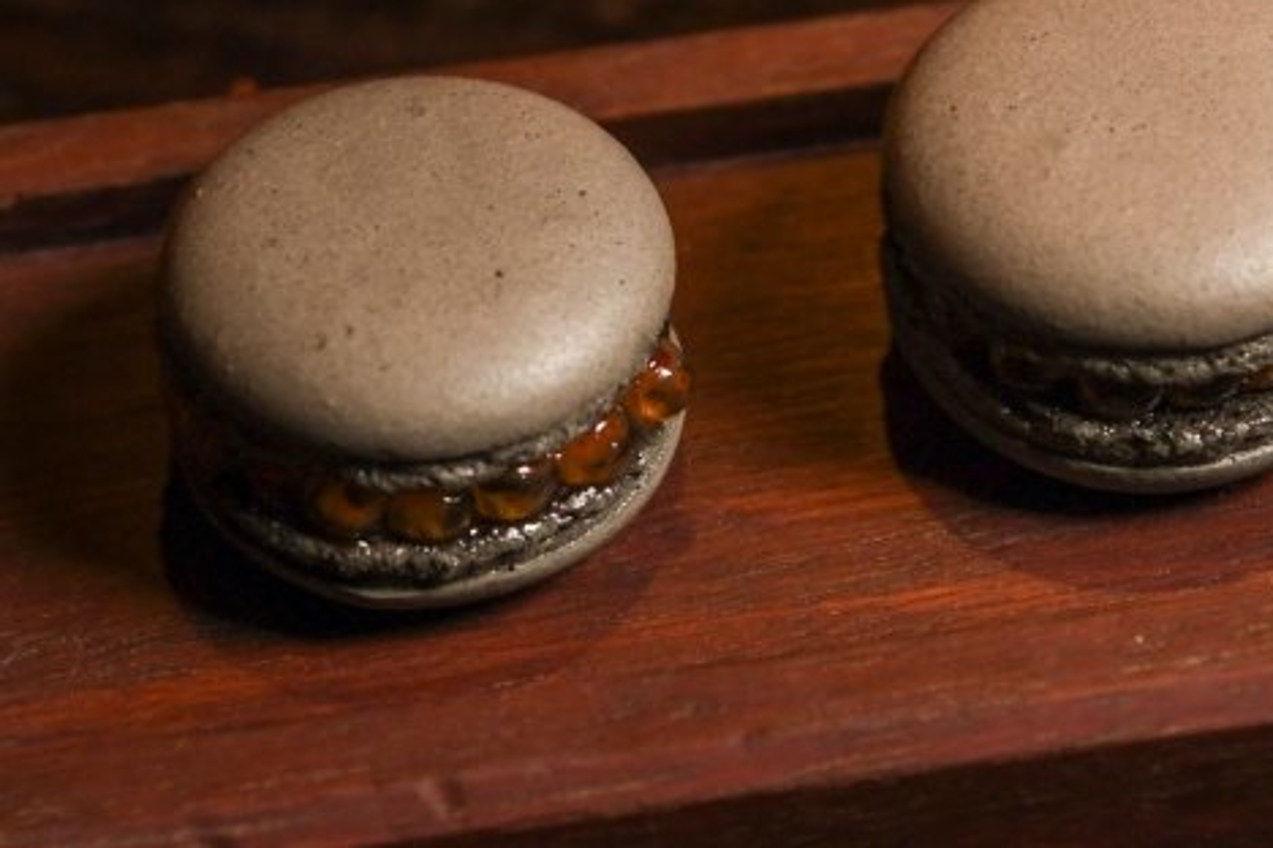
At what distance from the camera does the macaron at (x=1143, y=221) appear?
approximately 331 millimeters
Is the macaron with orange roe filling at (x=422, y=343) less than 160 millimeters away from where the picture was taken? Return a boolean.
false
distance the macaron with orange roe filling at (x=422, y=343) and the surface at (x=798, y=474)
approximately 47 millimeters
